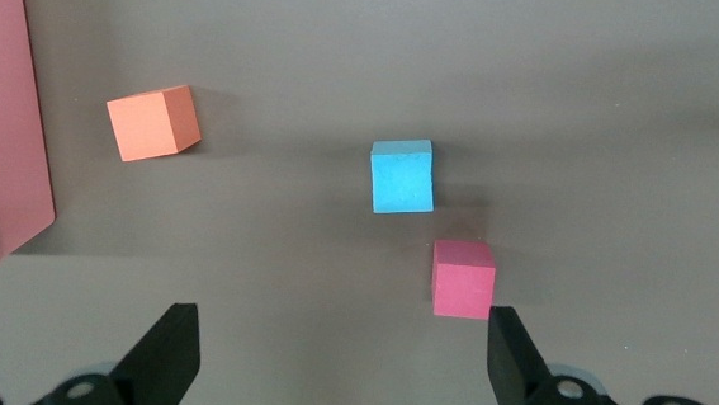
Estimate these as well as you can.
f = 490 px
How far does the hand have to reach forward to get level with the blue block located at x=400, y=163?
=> 0.311 metres
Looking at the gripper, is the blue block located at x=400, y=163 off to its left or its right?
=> right
